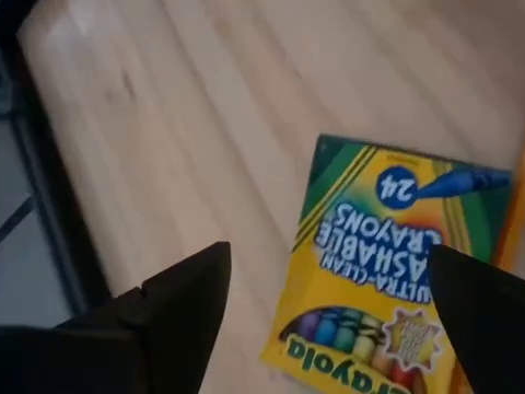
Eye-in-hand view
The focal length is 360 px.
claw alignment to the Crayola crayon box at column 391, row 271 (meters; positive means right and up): +0.02, -0.01
